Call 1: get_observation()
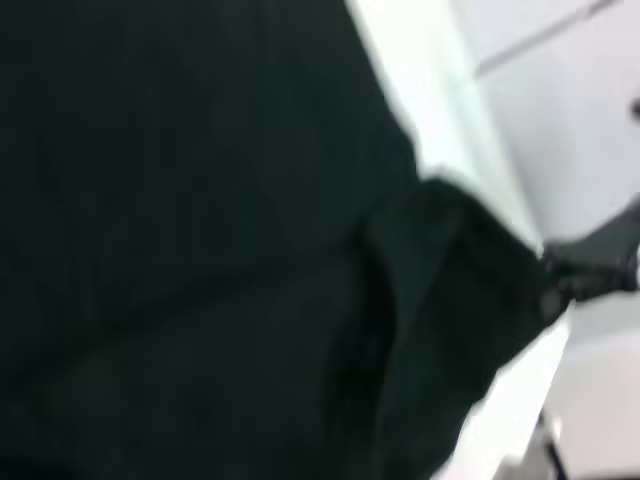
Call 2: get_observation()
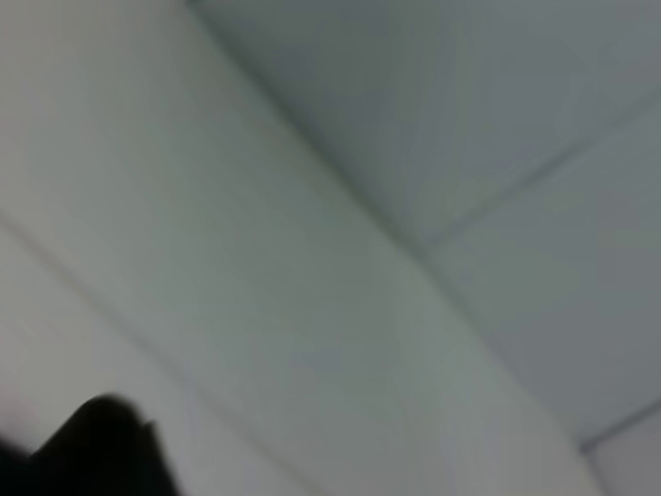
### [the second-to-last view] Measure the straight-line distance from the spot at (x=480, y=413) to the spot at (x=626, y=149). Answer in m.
0.513 metres

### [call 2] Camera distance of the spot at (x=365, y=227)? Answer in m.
0.921 metres

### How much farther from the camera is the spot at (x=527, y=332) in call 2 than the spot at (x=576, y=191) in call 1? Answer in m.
0.315 metres

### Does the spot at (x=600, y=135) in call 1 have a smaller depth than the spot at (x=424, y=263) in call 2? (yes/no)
yes

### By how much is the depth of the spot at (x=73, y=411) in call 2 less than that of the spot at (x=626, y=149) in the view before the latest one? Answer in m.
0.498 metres

